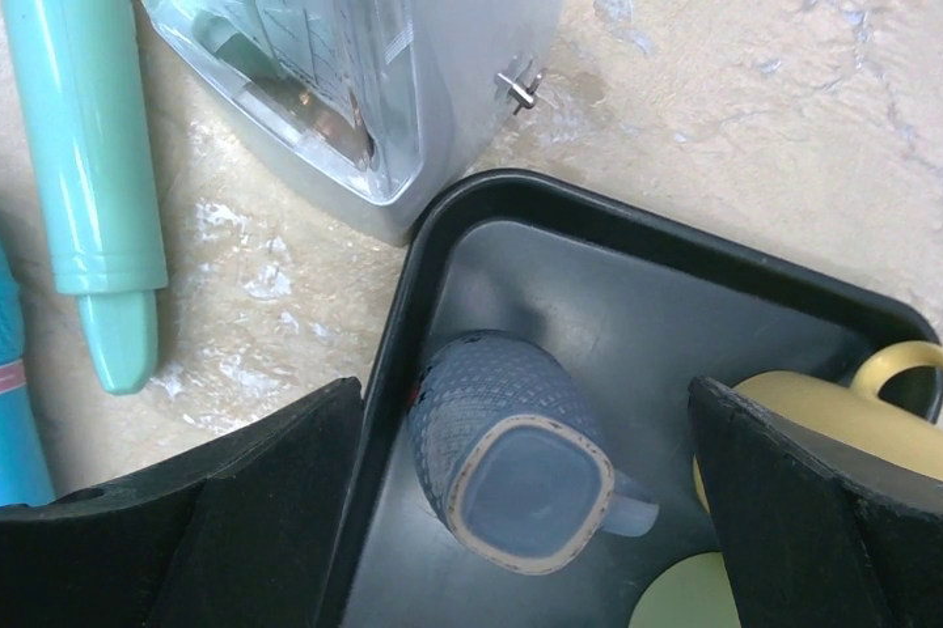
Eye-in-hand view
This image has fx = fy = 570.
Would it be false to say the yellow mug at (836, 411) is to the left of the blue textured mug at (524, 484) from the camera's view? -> yes
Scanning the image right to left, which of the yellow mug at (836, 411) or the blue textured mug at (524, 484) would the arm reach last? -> the blue textured mug
